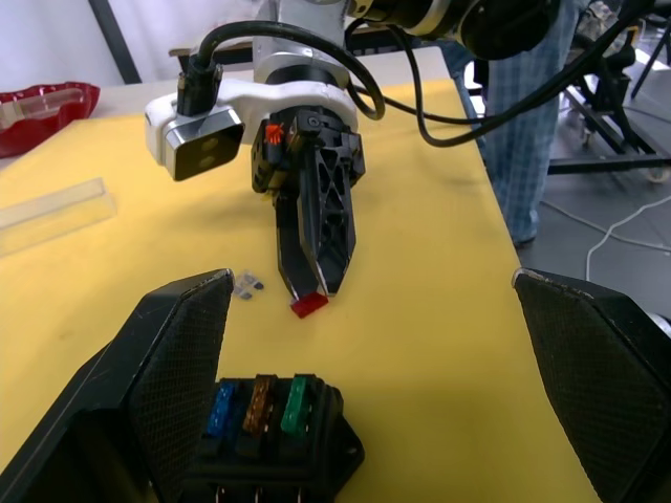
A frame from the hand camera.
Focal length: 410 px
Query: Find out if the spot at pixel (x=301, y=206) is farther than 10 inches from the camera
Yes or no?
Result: no
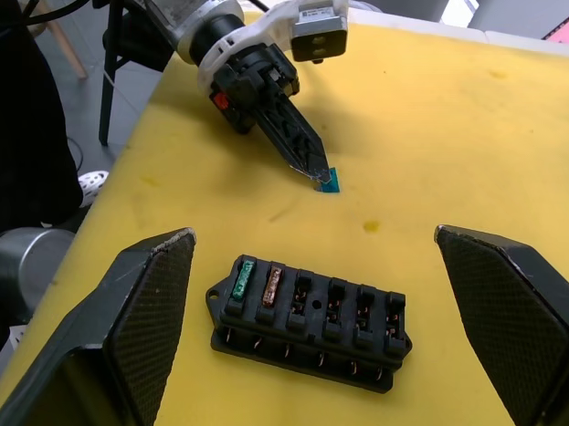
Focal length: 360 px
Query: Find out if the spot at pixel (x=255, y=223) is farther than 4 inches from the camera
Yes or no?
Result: yes
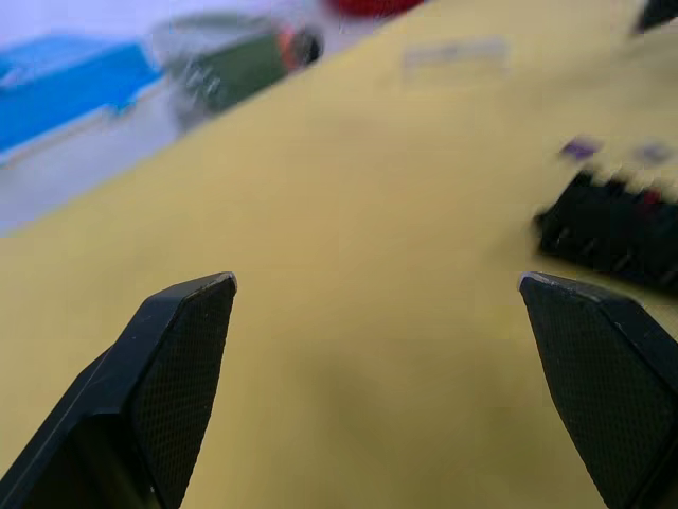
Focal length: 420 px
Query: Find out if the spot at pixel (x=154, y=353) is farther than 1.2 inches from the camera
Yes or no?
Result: yes
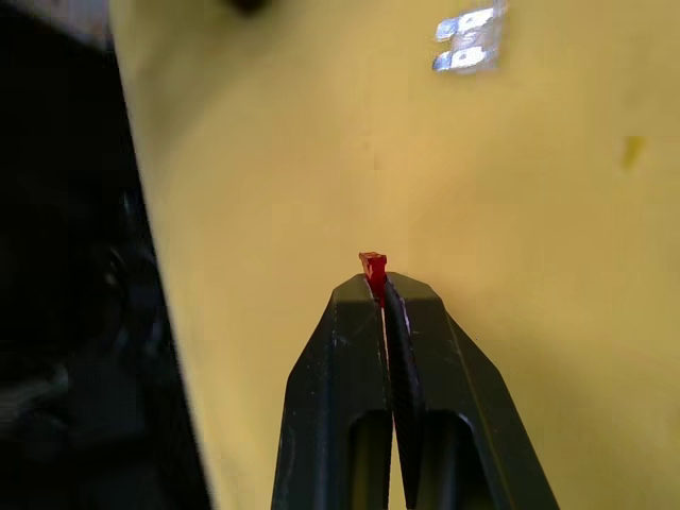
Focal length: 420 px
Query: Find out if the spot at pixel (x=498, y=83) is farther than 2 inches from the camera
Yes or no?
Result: yes
